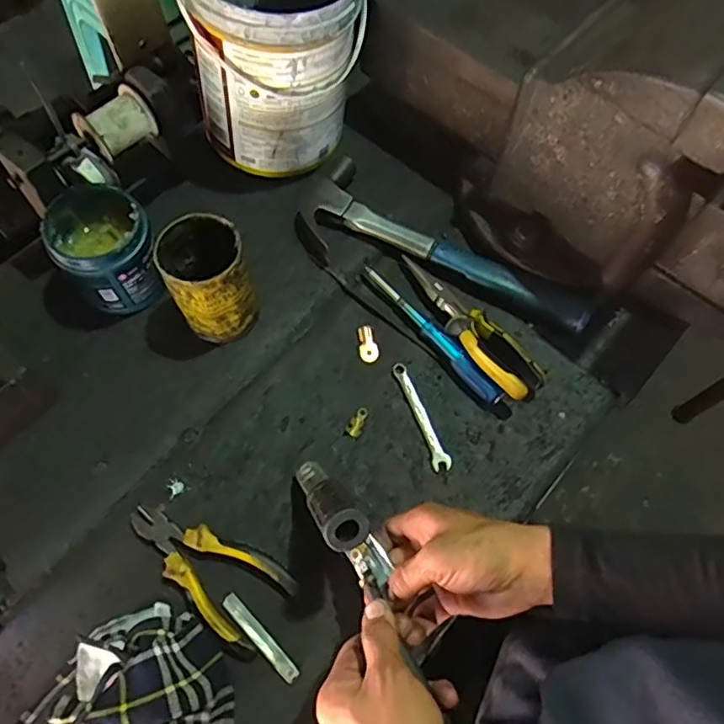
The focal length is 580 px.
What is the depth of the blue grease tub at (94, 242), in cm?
58.2
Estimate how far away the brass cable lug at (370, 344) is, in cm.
60.4
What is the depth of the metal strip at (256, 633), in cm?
49.6
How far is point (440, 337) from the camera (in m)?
0.590
